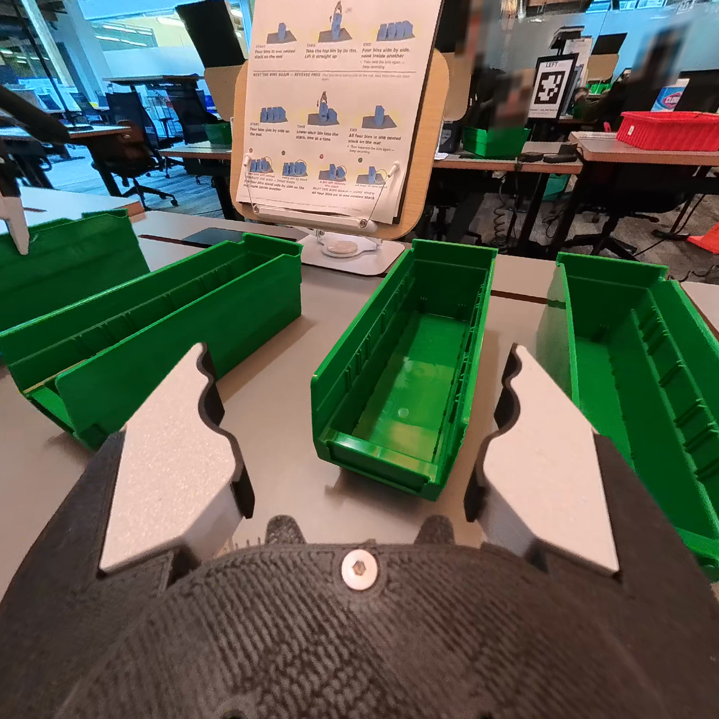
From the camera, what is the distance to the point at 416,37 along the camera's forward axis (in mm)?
390

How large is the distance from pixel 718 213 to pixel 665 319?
4334mm

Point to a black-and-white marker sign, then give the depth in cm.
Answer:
[552, 85], 185.2 cm

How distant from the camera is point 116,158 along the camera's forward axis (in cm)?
295.7

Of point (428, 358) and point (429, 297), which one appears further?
point (429, 297)

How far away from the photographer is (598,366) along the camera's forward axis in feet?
1.158

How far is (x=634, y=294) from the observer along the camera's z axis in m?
0.344

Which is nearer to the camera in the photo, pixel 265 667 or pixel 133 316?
pixel 265 667

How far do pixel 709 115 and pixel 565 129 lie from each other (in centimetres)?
141.3

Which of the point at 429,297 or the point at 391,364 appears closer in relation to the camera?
the point at 391,364

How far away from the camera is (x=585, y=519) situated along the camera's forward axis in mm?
61

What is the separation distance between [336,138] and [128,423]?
19.79 inches

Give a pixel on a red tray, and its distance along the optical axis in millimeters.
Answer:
[669, 130], 1177 millimeters

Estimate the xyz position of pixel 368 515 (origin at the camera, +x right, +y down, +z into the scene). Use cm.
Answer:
(0.7, 12.2, 23.5)

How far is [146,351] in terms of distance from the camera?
0.259 meters

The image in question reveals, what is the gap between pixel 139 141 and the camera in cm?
304.5

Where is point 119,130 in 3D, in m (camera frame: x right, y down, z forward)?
(-2.151, -2.050, 2.705)

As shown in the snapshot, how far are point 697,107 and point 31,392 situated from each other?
8.923 feet

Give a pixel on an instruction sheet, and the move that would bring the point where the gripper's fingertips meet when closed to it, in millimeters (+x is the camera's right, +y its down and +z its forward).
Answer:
(330, 105), offset (-42, -356, 287)

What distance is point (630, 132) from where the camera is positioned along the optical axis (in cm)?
134.7
